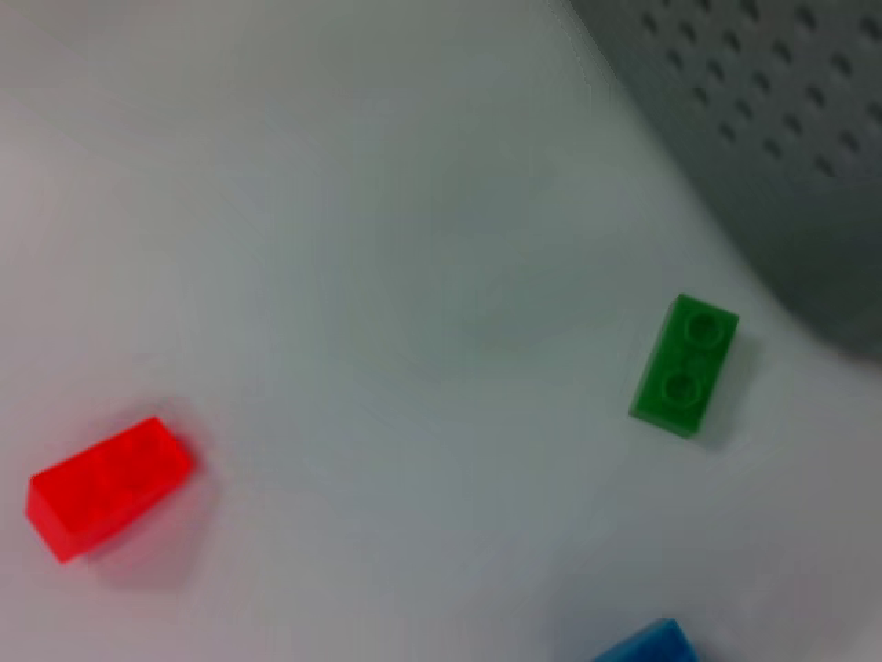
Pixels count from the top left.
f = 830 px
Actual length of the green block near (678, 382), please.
3.2 centimeters
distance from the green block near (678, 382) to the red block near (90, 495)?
13.9 centimeters
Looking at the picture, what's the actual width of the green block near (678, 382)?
1.7 centimeters
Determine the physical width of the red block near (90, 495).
2.0 centimeters
